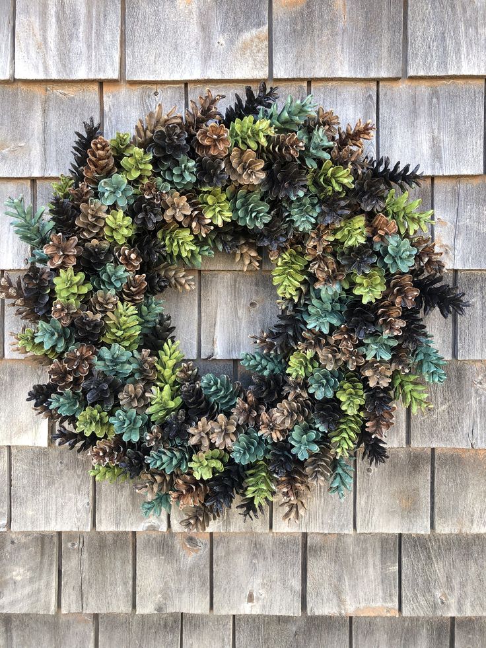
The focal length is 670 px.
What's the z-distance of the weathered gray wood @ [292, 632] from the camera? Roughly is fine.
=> 104 centimetres, roughly.
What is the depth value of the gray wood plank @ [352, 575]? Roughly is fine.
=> Close to 102 centimetres.
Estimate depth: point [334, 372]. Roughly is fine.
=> It's roughly 92 centimetres from the lens.
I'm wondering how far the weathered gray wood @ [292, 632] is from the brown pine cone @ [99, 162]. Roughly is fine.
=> Around 76 centimetres.
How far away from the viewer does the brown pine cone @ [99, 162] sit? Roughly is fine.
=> I'd say 89 centimetres.
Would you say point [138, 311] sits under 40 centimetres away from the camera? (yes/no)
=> no
